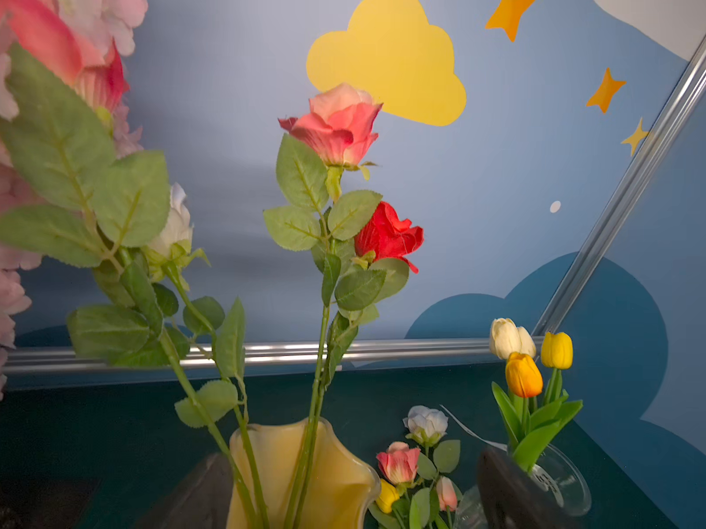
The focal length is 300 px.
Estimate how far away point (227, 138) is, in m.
0.397
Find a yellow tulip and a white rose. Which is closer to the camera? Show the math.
Yellow tulip: pixel (524, 379), depth ≈ 29.2 cm
White rose: pixel (427, 421), depth ≈ 52.3 cm
Depths: 29.2 < 52.3
Closer: yellow tulip
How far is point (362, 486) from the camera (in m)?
0.248
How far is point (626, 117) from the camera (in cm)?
55.8
